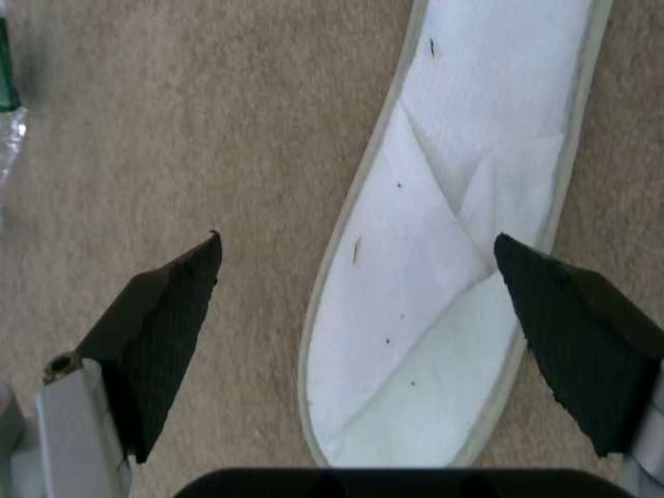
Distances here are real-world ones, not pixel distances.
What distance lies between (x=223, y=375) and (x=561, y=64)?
0.769 feet

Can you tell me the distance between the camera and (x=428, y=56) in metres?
0.17

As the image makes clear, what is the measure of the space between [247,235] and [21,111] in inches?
9.33

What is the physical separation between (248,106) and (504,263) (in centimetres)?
16.3

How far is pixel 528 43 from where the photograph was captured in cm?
15.4

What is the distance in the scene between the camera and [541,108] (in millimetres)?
154

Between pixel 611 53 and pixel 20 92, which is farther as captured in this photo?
pixel 20 92

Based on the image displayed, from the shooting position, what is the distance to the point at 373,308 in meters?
0.18

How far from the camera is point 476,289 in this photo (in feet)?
0.53

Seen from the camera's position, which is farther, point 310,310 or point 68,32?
point 68,32

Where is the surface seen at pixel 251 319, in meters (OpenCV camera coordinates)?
(-0.054, 0.033, 0.219)

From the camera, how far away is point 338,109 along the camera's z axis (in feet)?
0.63

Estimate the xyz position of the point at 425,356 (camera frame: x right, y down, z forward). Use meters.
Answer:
(0.046, 0.040, 0.169)

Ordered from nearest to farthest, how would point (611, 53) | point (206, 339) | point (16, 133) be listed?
point (611, 53)
point (206, 339)
point (16, 133)

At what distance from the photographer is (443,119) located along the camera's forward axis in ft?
0.54

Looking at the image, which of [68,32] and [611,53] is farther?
[68,32]

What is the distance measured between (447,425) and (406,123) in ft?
0.38

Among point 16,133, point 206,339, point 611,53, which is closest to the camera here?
point 611,53

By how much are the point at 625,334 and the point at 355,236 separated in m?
0.12

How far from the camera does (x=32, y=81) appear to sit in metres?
0.28

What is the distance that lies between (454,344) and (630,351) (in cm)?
9.5

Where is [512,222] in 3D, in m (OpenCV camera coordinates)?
(0.085, -0.010, 0.159)

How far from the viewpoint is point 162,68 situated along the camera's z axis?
0.23 meters
